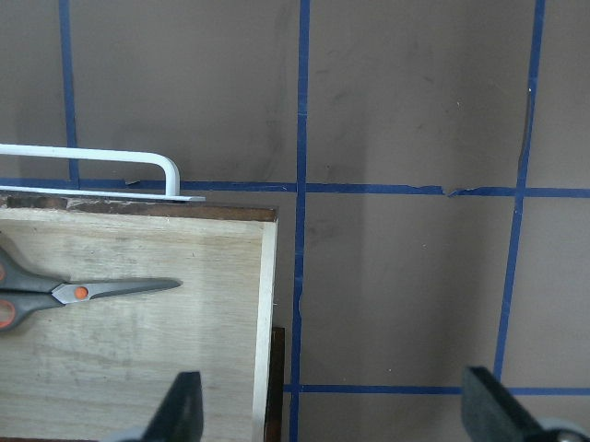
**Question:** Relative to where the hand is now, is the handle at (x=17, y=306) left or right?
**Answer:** Left

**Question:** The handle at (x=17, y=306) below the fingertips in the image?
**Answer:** No

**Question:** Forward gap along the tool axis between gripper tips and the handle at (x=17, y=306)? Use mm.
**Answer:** 181 millimeters

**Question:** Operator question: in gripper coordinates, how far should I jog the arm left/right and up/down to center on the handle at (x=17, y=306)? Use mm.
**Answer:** 238 millimeters to the left and 27 millimeters down

